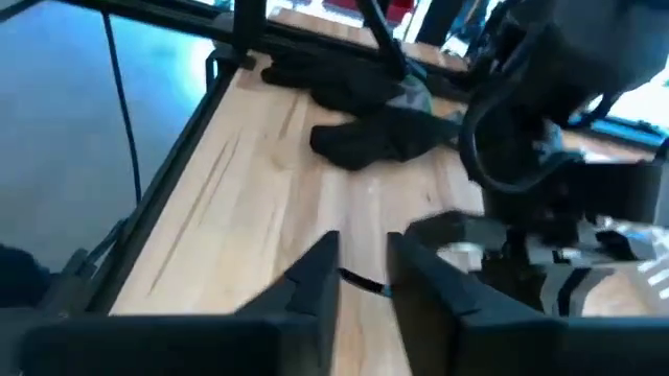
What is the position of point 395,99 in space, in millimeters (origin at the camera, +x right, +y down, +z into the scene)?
(78, -115, 437)

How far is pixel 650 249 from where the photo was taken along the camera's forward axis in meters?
0.235

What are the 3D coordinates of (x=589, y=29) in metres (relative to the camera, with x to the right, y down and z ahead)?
(0.124, -0.078, 0.165)

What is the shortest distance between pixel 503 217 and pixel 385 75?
30.9cm

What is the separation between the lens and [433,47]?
1.935 ft

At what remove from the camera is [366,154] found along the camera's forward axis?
0.359m

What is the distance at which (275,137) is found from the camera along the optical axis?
0.366 m

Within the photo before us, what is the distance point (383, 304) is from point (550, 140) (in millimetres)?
165

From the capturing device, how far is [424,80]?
0.491 m

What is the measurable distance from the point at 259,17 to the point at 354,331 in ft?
1.268

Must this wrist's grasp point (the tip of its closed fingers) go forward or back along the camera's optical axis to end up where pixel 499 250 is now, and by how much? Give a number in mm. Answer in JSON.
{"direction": "forward", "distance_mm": 101}

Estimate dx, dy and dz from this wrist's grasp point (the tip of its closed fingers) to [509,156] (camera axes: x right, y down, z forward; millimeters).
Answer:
(105, -41, 114)

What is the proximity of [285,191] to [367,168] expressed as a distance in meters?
0.097

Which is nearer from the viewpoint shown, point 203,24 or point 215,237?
point 215,237

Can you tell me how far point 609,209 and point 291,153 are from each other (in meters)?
0.265

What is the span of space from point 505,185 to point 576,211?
4.2 cm

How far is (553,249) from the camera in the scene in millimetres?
203

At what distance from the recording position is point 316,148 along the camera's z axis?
35.2cm

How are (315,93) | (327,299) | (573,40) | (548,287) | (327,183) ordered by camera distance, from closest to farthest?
(327,299)
(573,40)
(548,287)
(327,183)
(315,93)

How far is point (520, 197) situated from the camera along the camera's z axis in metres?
0.207

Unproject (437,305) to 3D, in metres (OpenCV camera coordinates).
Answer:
(0.021, 0.024, 0.070)

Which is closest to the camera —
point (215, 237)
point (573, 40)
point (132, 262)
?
point (573, 40)

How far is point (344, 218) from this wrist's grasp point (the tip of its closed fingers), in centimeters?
20.2

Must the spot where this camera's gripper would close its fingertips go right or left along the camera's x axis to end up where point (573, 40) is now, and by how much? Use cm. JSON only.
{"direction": "right", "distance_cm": 10.7}

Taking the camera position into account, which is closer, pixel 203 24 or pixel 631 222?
pixel 631 222

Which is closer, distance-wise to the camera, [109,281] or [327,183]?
[109,281]

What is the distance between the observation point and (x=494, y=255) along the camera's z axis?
21.8cm
